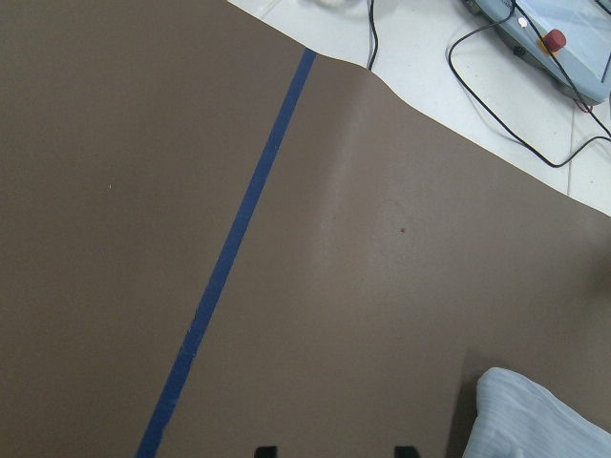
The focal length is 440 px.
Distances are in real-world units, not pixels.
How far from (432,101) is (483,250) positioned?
25.0cm

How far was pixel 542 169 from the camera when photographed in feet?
1.949

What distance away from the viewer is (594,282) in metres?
0.418

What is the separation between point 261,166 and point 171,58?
0.328 feet

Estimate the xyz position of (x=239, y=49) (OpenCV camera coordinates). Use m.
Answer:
(-0.051, -0.140, 0.341)

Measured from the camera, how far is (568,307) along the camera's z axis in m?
0.396

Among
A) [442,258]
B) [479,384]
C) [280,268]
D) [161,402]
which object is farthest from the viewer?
[442,258]

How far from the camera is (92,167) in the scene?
0.275 metres

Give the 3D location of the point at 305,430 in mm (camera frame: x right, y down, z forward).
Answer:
(-1, 125, 279)

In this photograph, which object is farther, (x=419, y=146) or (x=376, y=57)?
(x=376, y=57)

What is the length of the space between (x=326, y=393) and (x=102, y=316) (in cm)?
14.6

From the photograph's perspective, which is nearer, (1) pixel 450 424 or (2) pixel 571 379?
(1) pixel 450 424

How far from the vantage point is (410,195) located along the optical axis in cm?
36.4

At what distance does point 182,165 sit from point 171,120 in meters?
0.034

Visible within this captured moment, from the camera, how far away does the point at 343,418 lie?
0.290 metres

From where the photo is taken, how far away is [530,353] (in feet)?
1.201

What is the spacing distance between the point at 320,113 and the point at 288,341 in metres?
0.179

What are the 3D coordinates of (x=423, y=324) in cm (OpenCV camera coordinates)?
(8.8, 7.0, 33.4)

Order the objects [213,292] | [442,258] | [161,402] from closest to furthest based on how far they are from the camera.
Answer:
[161,402], [213,292], [442,258]

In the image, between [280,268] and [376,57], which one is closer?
[280,268]

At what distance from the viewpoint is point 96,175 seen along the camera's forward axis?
0.275 m

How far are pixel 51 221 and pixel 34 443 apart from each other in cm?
11.9

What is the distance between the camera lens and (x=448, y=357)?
335mm
